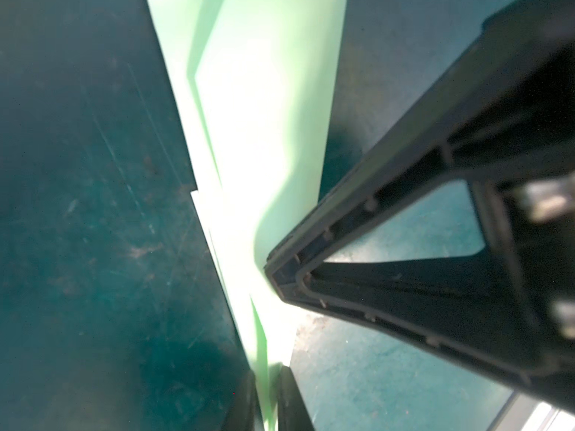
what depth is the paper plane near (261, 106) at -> About 0.091 metres.
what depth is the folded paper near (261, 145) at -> About 0.091 metres.
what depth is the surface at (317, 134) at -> About 0.099 metres.
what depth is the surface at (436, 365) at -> About 0.127 metres.
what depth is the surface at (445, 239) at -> About 0.126 metres.
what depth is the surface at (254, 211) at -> About 0.091 metres.
